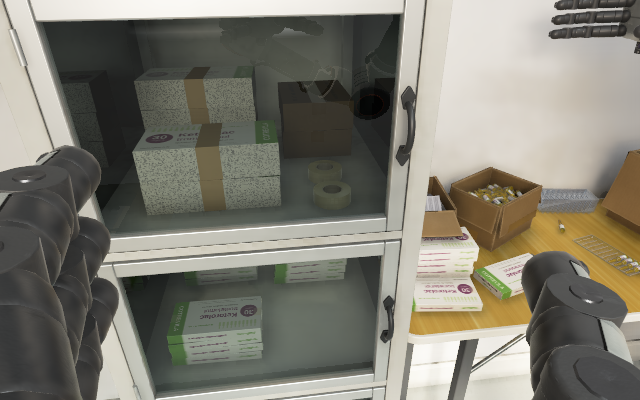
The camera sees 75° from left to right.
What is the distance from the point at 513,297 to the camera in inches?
31.02

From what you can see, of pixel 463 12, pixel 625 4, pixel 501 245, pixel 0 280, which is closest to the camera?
pixel 0 280

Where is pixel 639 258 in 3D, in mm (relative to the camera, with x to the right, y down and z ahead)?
(686, 126, 890)

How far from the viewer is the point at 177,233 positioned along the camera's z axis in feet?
1.550

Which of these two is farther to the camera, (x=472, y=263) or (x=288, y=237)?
(x=472, y=263)

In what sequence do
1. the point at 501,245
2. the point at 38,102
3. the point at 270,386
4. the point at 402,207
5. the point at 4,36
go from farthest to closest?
the point at 501,245
the point at 270,386
the point at 402,207
the point at 38,102
the point at 4,36

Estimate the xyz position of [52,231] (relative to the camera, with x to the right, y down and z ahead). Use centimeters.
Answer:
(-5.4, 0.6, 8.3)

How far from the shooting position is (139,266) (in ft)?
1.596

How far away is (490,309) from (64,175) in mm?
788

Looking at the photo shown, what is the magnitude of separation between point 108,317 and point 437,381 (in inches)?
58.41

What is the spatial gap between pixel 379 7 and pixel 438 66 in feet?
0.282

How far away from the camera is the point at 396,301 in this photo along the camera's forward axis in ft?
1.869

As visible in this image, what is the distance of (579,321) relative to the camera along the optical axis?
3.91 inches

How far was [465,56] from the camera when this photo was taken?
901mm

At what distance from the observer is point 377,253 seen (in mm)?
522

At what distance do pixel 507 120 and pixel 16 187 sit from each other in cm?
105.0

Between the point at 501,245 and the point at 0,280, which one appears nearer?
the point at 0,280

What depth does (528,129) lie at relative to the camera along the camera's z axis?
1.006 metres

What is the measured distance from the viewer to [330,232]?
49.7cm

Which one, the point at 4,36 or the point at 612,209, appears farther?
the point at 612,209

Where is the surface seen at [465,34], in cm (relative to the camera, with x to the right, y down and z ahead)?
(30.8, -35.1, 87.8)

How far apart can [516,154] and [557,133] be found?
108 millimetres

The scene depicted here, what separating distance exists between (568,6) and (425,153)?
0.458 meters
